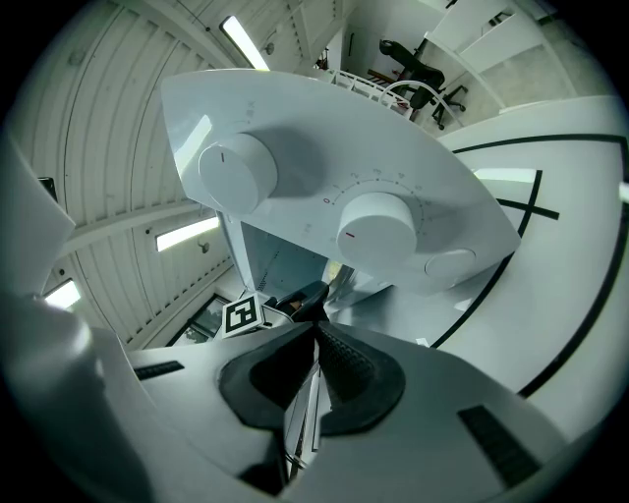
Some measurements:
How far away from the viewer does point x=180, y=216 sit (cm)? 165.4 cm
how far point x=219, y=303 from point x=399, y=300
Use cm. 384.0 cm
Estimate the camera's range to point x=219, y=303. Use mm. 2978 mm
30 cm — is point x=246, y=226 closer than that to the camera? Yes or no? yes
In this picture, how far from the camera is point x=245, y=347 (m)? 0.065 m
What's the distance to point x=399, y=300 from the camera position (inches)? 6.6 in
